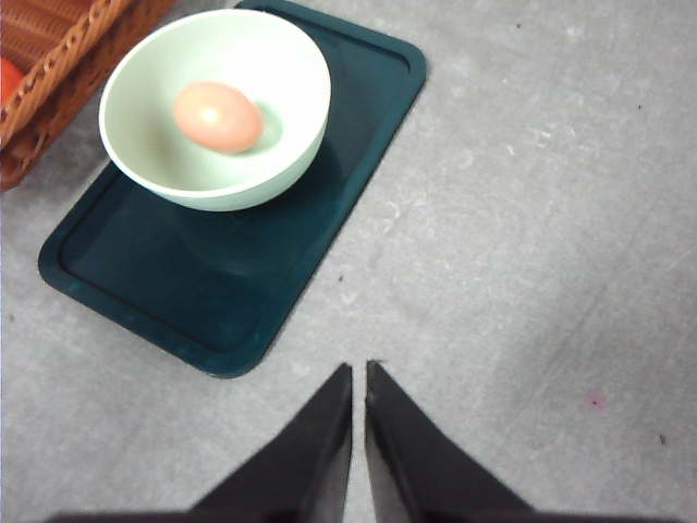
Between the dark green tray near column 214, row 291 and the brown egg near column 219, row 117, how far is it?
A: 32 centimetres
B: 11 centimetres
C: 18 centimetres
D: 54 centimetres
B
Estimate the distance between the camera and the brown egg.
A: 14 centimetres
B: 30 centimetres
B
